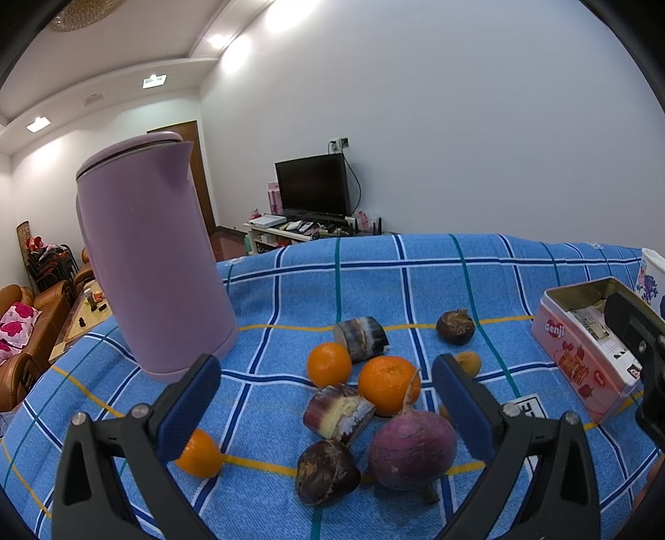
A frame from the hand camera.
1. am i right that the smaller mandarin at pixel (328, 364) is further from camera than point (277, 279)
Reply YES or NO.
NO
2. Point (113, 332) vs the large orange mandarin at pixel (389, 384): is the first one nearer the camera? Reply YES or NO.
NO
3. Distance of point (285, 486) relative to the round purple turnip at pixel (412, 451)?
8.6 centimeters
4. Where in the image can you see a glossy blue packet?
no glossy blue packet in view
